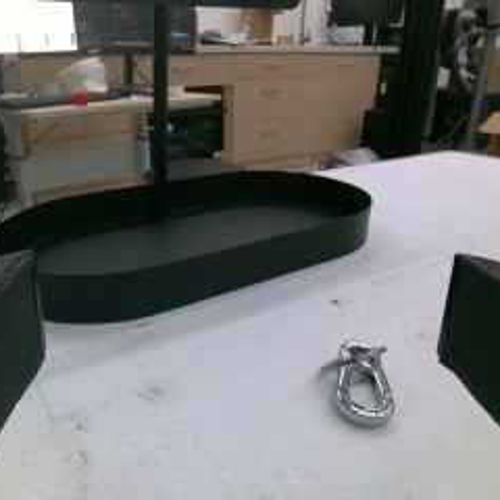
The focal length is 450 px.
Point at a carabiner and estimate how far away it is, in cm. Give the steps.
Position in the image: (357, 361)
Opposite edges: (337, 385), (387, 383)
Span in pixels = √((387 − 337)² + (385 − 383)²) = 50 px
Physical span ≈ 2.1 cm
Distance = focal length × physical span / span in pixels = 450 × 2.1 / 50 = 18.9 cm
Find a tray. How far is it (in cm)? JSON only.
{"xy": [151, 246], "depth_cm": 34.7}
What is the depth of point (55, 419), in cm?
18.3
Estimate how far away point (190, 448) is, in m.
0.168
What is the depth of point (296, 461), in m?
0.162
